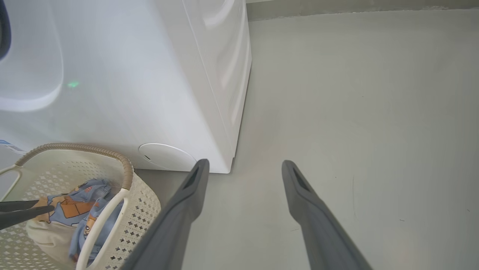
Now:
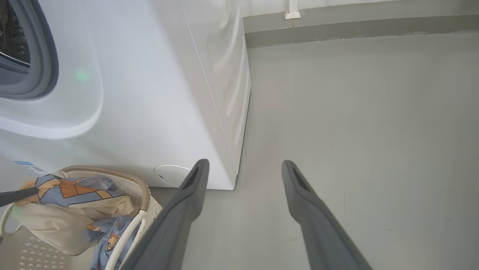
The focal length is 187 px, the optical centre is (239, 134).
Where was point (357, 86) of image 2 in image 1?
[369, 63]
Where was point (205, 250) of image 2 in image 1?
[197, 239]
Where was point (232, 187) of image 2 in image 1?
[227, 170]
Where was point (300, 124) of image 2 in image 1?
[305, 103]
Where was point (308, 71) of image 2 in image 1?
[316, 46]
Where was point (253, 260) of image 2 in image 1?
[249, 251]
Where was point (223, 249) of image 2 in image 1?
[216, 238]
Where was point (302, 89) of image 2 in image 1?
[309, 65]
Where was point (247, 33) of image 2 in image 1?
[248, 3]
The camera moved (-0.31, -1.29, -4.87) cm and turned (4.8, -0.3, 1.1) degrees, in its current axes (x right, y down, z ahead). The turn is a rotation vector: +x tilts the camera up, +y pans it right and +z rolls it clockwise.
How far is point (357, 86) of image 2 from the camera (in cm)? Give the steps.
Same point in image 1: (369, 63)
Lens distortion: small
With the camera's turn undone = (369, 63) rotated by (-4.8, 0.3, -1.1) degrees = (366, 78)
Shift in x = 366 − 357 = 9 px, too small to triangulate
Depth ≈ 57.9 cm
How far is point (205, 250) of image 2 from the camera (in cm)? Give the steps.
Same point in image 1: (197, 239)
Lens distortion: small
With the camera's turn undone = (197, 239) rotated by (-4.8, 0.3, -1.1) degrees = (198, 261)
Shift in y = 261 − 250 = 11 px
Pixels from centre = 261 − 134 = 127 px
Depth = (focal length × move down − pixels from centre × move ahead) / shift = (187 × (-1.29) − 127 × (-4.87)) / 11 = (-241.23 − (-618.49)) / 11 = 377.26 / 11 = 34.3 cm
